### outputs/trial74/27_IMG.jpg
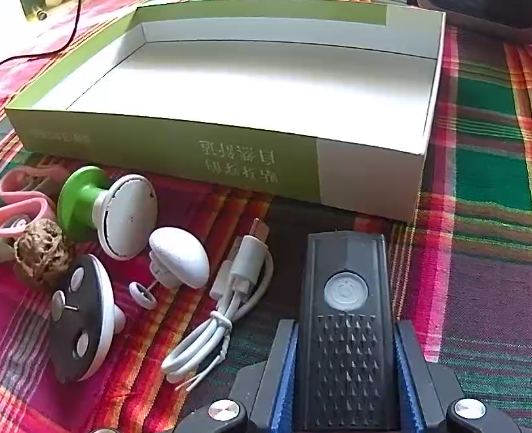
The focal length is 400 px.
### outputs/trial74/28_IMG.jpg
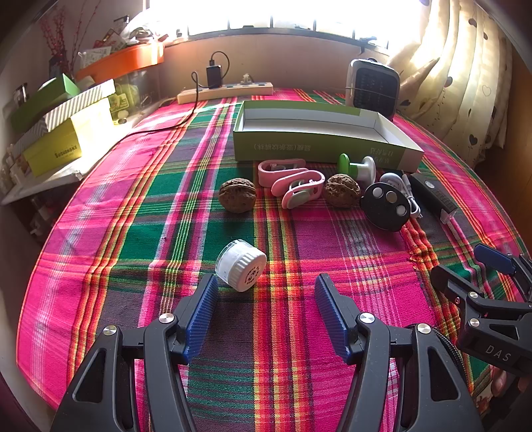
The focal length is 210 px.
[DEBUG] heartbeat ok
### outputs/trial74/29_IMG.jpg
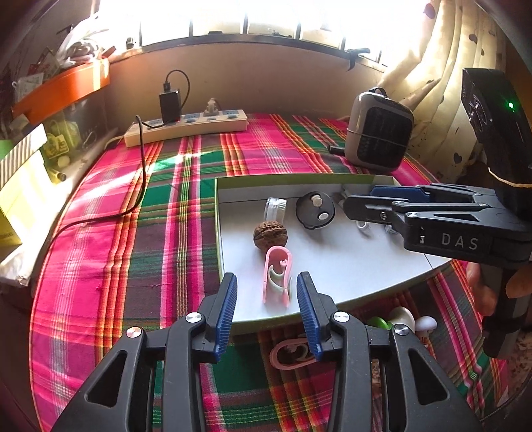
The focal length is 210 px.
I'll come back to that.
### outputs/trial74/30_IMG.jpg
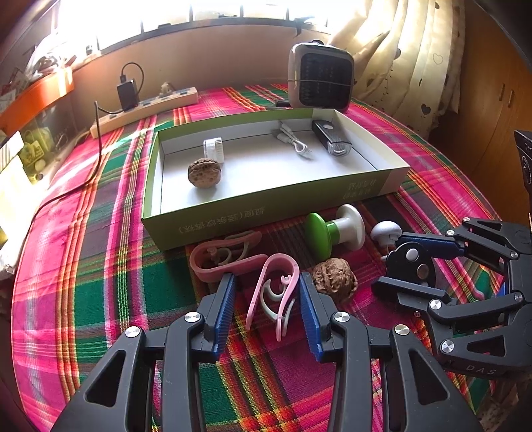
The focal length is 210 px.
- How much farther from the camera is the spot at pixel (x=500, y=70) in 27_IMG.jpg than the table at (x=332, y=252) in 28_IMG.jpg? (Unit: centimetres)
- 8.2cm
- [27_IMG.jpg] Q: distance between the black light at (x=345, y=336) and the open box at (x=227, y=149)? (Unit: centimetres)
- About 8.7cm
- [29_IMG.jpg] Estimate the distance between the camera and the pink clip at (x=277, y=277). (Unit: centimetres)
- About 15.7cm
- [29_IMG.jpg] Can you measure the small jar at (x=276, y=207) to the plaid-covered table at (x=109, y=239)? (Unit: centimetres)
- About 18.5cm
